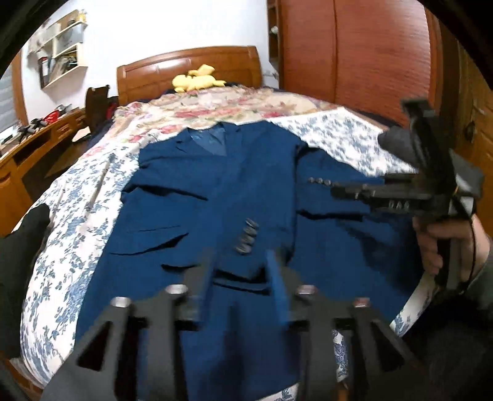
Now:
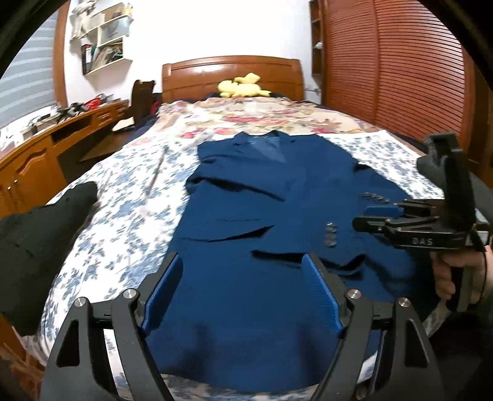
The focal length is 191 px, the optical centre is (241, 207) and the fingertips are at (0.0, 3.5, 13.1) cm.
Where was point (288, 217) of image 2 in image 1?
[208, 220]
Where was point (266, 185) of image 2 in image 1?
[194, 185]
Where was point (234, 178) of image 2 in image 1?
[164, 182]
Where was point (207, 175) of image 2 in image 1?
[140, 182]
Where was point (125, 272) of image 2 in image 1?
[67, 291]
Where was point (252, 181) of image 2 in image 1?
[181, 183]
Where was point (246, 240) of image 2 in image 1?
[162, 251]
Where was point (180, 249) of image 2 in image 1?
[107, 265]
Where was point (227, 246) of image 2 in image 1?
[145, 258]
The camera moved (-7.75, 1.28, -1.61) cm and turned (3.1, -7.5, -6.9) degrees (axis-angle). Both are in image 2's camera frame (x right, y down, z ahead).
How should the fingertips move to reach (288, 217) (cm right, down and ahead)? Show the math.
In image 1: (208, 220)
Lens distortion: small
Corrected for the turn = (208, 220) rotated by (-3.1, 7.5, 6.9) degrees = (231, 228)
Parallax in x = 231 - 288 = -57 px
Pixels from centre = 231 - 241 = -10 px
Depth = (focal length · move right - pixels from centre · move ahead) / parallax = (191 · (-7.75) - (-10) · (-1.61)) / (-57) = (-1480.25 - 16.1) / (-57) = -1496.35 / (-57) = 26.3 cm
Right of the camera = (x - centre x) · depth / focal length = (288 - 241) · 26.3 / 191 = 6.5 cm
Down from the camera = (y - centre y) · depth / focal length = (217 - 207) · 26.3 / 191 = 1.4 cm
Offset = (right, down, depth) - fingertips = (6.5, 1.4, 26.3) - (0.0, 3.5, 13.1) = (6.5, -2.1, 13.2) cm
Is that point where the fingertips would close? no
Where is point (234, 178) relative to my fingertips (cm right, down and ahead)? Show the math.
In image 1: (164, 182)
Lens distortion: too large to triangulate
Estimated depth ≈ 34.6 cm
Right of the camera = (x - centre x) · depth / focal length = (234 - 241) · 34.6 / 191 = -1.3 cm
Down from the camera = (y - centre y) · depth / focal length = (178 - 207) · 34.6 / 191 = -5.3 cm
Offset = (right, down, depth) - fingertips = (-1.3, -5.3, 34.6) - (0.0, 3.5, 13.1) = (-1.3, -8.8, 21.5) cm
Is that point where the fingertips would close? no
